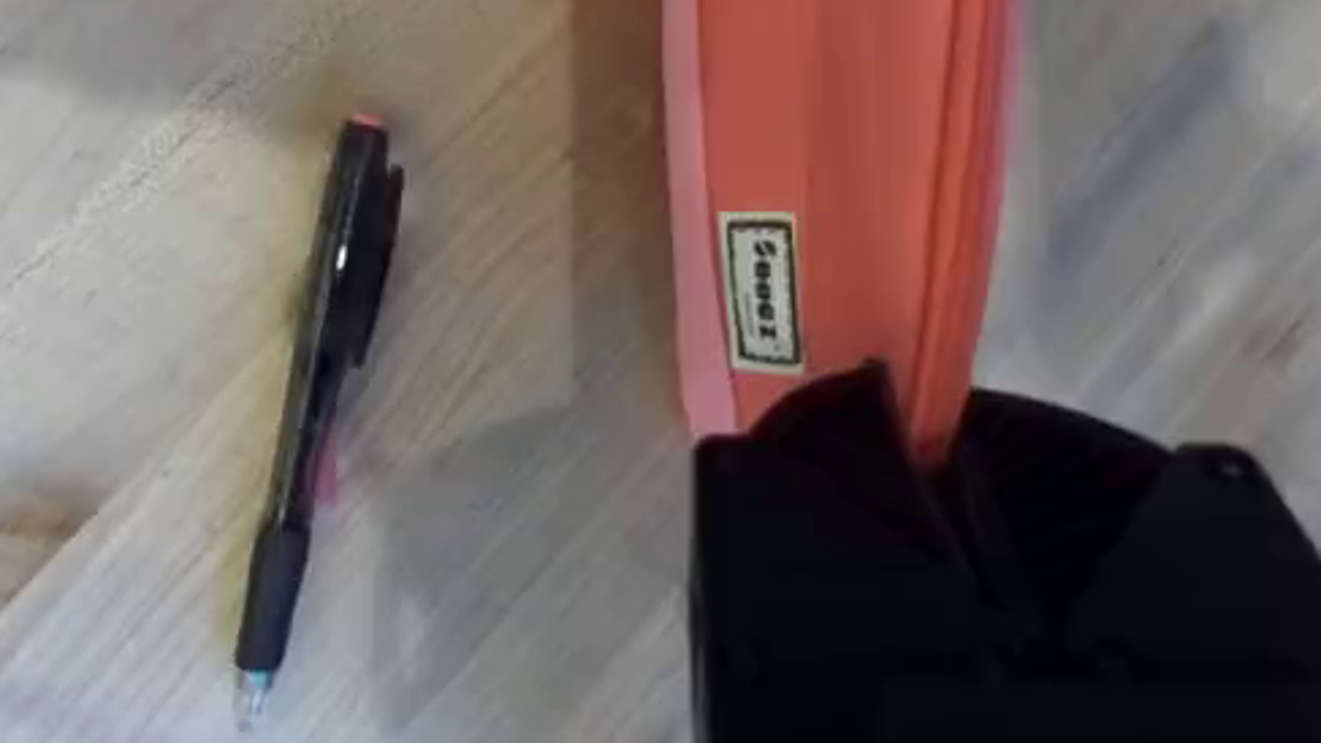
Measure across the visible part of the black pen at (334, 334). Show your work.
Real span: about 14.0 cm
Endpoints: (256, 711), (378, 125)
Span in the image = sqrt((378 - 256)^2 + (711 - 125)^2) = 599 px
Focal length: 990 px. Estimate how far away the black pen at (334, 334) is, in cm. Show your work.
Depth = focal length * real span / span in the image = 990 * 14.0 / 599 = 23.1 cm
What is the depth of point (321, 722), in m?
0.243
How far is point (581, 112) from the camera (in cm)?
24.5
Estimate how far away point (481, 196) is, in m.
0.240
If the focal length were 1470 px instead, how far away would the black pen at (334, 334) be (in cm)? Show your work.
Depth = focal length * real span / span in the image = 1470 * 14.0 / 599 = 34.4 cm
